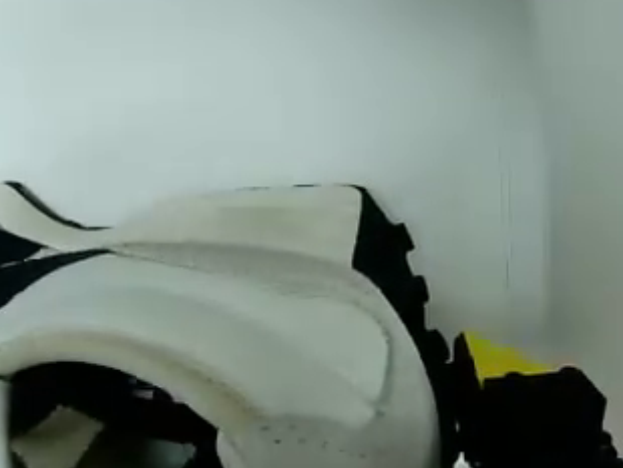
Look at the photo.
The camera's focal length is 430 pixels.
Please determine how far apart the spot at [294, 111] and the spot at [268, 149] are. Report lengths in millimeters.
around 15 millimeters
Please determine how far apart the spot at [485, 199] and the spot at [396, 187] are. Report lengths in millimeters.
around 29 millimeters
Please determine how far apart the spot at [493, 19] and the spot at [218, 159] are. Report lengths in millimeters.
around 101 millimeters
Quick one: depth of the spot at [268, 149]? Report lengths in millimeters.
around 135 millimeters
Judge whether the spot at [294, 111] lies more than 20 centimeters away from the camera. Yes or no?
no
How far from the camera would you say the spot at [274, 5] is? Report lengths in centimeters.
around 12 centimeters
